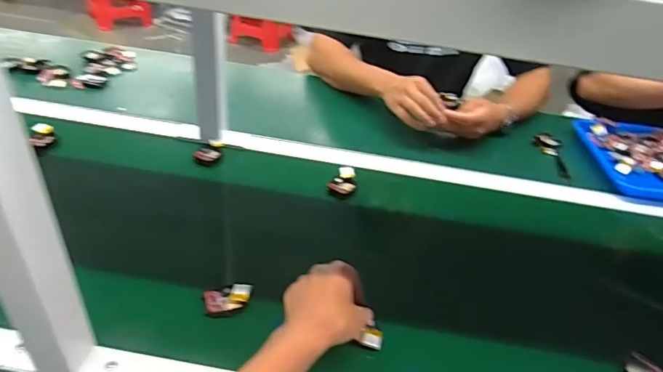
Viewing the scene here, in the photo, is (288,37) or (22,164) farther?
(288,37)

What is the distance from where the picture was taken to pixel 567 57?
1030mm

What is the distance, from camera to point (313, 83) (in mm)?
1067

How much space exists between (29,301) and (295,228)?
23.23 inches

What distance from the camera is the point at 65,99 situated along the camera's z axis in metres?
0.889

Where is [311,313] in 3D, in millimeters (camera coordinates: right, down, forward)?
(-19, 119, 441)

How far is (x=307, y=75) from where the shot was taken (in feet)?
3.519

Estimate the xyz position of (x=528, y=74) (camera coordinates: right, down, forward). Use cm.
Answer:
(42.5, -24.0, 101.8)

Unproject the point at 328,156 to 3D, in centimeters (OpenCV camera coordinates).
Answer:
(-0.6, -5.1, 81.6)

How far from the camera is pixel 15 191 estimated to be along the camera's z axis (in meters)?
0.332

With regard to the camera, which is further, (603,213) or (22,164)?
(603,213)

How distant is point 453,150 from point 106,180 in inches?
25.45

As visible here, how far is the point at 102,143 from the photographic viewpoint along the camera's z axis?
778 millimetres

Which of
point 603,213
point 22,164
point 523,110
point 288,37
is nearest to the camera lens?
point 22,164

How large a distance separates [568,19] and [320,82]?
54.0 cm

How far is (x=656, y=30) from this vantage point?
2.697 ft

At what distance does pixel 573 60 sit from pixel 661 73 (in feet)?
0.707

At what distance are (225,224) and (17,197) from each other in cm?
60.0

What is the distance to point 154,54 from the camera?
103.6 centimetres

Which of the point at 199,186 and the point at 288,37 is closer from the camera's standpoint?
the point at 199,186

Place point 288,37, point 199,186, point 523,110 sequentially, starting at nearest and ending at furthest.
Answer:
point 199,186
point 523,110
point 288,37

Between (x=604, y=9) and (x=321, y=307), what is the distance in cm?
84.6

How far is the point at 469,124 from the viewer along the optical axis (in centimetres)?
82.7
